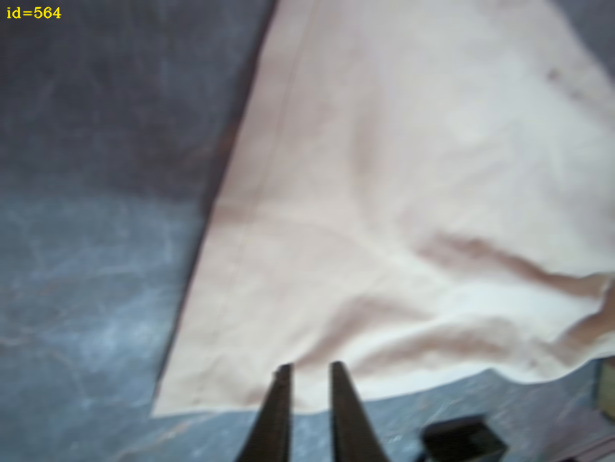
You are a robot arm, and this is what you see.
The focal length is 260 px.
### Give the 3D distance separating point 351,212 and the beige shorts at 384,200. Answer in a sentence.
The distance is about 1.0 inches.

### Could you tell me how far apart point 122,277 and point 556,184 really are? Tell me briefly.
About 13.3 inches, straight-line.

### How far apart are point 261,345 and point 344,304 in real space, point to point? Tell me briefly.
About 2.5 inches.

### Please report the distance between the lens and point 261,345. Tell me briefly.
Roughly 7.0 inches.

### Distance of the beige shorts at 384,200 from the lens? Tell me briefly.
7.1 inches or so.

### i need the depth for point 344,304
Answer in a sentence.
I'd estimate 7.5 inches.

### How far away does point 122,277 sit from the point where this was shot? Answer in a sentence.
The camera is 5.7 inches from point 122,277.

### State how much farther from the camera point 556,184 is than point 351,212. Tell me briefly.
1.9 inches, approximately.

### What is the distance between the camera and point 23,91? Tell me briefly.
Approximately 4.6 inches.

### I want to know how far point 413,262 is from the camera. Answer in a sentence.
The depth is 7.6 inches.

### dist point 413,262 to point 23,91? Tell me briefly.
Roughly 9.2 inches in a straight line.

